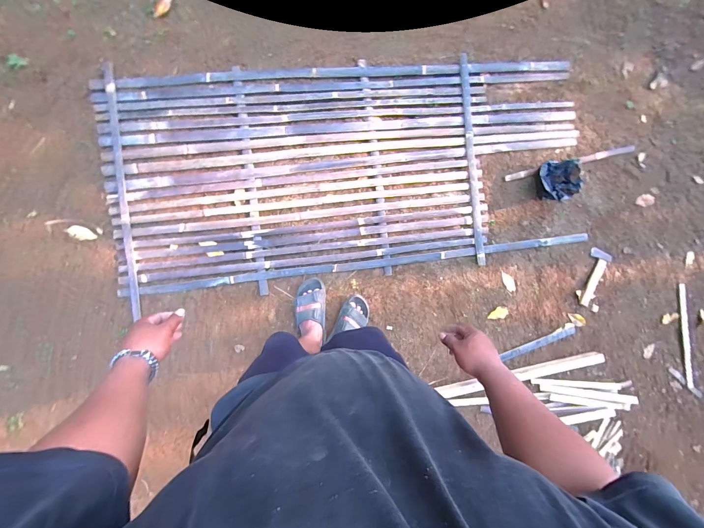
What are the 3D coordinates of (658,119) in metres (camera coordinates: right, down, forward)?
(1.454, -0.687, 1.458)

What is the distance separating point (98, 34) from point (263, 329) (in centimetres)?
122.1

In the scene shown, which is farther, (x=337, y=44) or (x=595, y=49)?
(x=595, y=49)

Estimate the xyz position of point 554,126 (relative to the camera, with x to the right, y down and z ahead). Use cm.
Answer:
(90.3, -61.2, 136.9)

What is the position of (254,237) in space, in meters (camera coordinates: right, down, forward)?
(-0.384, -0.105, 1.210)

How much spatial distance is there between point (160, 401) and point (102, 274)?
53.1 centimetres

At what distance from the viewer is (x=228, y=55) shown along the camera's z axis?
3.896ft

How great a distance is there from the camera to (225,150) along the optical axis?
3.862 feet

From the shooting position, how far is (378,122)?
4.120 feet

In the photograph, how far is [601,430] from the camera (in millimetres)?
1329

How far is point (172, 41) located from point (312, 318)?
1163 mm

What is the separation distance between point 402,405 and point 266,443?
0.374 ft

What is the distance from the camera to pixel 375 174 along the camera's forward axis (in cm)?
126.9

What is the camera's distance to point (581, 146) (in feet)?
4.545

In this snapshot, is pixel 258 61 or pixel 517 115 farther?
pixel 517 115

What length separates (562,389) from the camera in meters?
1.334

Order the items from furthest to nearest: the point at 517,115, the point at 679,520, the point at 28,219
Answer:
the point at 517,115, the point at 28,219, the point at 679,520

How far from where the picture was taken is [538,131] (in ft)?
4.497

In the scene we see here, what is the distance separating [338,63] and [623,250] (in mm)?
1508

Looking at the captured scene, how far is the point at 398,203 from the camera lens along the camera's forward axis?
4.193 ft

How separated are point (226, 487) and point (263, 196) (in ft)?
3.773

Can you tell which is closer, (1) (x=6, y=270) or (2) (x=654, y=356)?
(1) (x=6, y=270)

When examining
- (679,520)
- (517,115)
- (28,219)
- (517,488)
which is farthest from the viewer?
(517,115)
